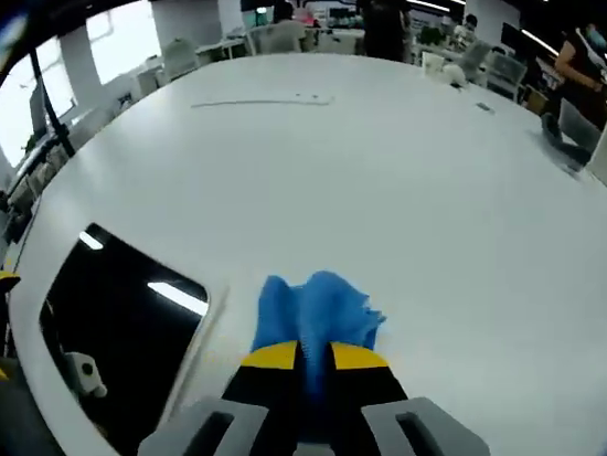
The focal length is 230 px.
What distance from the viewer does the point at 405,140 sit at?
26.2 cm

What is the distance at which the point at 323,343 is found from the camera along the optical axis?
10.1 centimetres

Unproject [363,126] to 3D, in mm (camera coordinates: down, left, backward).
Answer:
(-138, -81, -286)

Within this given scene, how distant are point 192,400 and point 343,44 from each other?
2664 mm

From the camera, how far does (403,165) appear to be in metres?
0.229

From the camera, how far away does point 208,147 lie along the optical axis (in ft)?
0.904

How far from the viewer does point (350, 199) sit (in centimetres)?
19.8

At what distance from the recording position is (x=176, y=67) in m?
2.291

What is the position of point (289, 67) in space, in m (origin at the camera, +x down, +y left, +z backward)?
(-0.463, 0.039, -0.555)

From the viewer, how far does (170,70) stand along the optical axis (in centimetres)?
225.0

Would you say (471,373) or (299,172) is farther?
(299,172)

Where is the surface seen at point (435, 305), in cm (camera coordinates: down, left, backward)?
(5.1, -9.0, -13.3)

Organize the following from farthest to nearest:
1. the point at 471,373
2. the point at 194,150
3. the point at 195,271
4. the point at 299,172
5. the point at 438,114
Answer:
1. the point at 438,114
2. the point at 194,150
3. the point at 299,172
4. the point at 195,271
5. the point at 471,373

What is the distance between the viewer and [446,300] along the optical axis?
134 mm

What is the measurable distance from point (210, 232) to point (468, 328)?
8.35 inches

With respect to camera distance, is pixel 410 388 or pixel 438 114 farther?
pixel 438 114

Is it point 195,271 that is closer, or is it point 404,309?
point 404,309

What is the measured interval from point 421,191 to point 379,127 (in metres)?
0.131

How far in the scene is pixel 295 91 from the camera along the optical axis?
0.395 meters

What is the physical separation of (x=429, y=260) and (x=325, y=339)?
10.4 centimetres

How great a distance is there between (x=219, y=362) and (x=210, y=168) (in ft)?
0.664

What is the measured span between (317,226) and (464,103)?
525 millimetres

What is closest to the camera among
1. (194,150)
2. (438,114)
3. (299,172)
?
(299,172)
